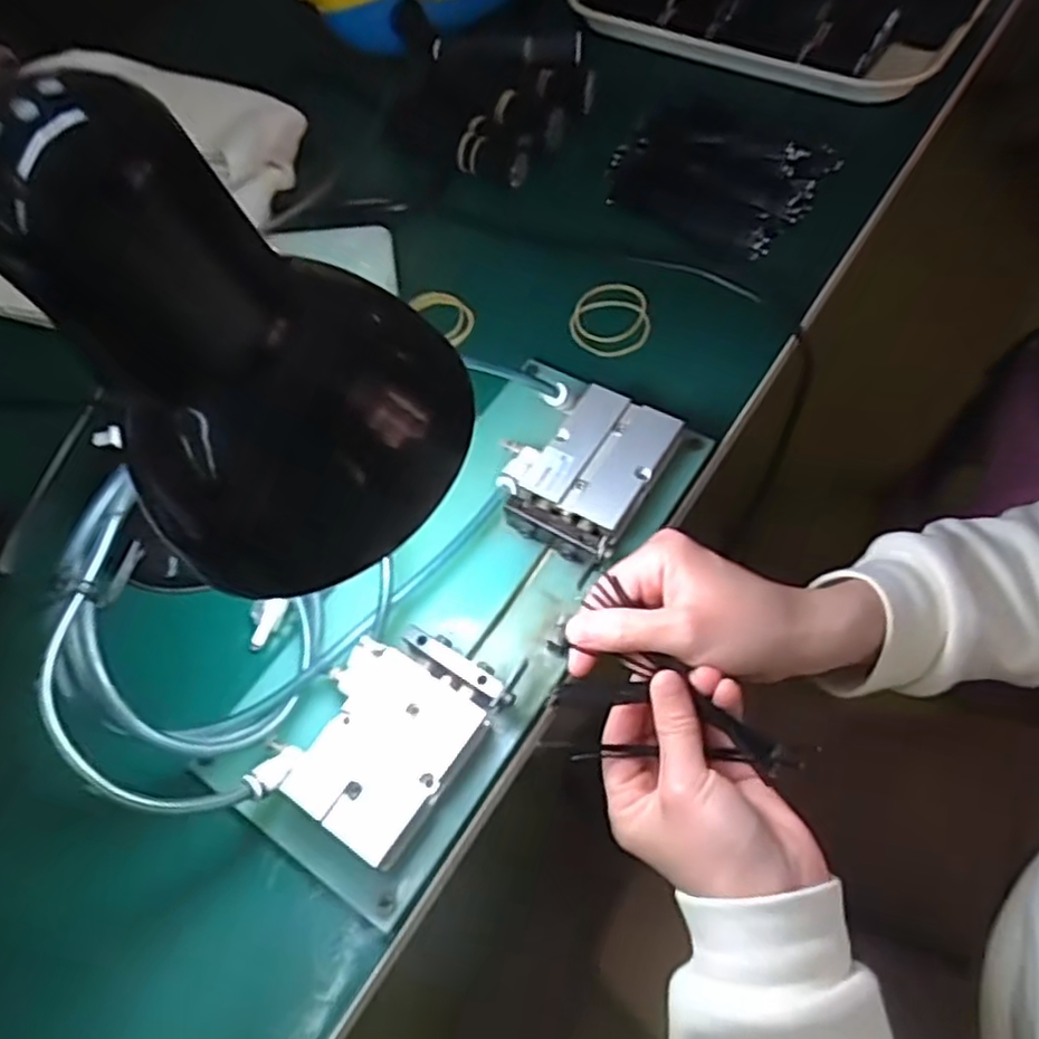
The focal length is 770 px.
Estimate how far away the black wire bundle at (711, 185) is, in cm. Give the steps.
Edge pixels: (615, 149), (807, 214)
Real size ≈ 13.6 cm
Size in the image = √((807 − 615)² + (214 − 149)²) = 203 px
Distance = focal length × real size / size in the image = 770 × 13.6 / 203 = 51.6 cm
